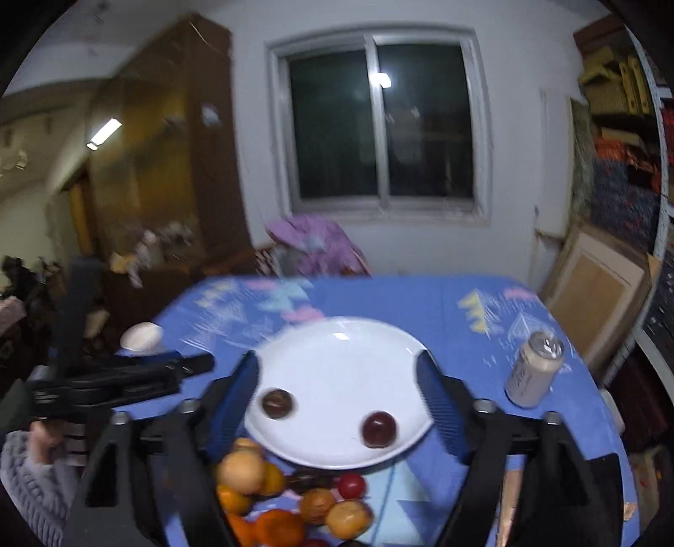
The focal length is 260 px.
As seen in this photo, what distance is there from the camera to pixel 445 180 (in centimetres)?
126.1

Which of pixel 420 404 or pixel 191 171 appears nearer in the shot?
pixel 420 404

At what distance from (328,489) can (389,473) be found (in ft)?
0.228

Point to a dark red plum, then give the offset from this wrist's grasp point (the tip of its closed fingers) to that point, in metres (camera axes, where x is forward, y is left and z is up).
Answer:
(378, 428), offset (0.101, -0.039, -0.105)

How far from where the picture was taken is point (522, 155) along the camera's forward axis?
3.144ft

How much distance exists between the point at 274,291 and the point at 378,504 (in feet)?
1.642

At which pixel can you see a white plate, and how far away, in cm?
[341, 349], 39.6 cm

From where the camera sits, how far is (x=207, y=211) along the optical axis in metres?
1.123

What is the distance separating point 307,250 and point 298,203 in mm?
506

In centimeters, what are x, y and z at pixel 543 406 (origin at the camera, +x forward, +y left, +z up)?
(23.9, -27.5, -16.1)

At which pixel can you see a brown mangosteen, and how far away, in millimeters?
(277, 403), 282 millimeters

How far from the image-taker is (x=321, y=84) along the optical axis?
1.151 meters

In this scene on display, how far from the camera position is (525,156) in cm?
95.3

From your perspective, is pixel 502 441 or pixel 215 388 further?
pixel 215 388

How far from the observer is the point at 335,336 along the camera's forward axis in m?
0.409

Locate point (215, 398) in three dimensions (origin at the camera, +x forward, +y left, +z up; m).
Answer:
(0.078, 0.044, -0.039)

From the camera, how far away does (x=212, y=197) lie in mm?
1151

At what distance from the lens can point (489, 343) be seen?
372mm

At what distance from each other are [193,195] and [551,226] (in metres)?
1.847

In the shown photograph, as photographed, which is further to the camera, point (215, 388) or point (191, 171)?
point (191, 171)

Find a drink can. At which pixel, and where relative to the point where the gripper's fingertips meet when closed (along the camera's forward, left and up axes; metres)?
(535, 370), offset (0.096, -0.227, -0.061)
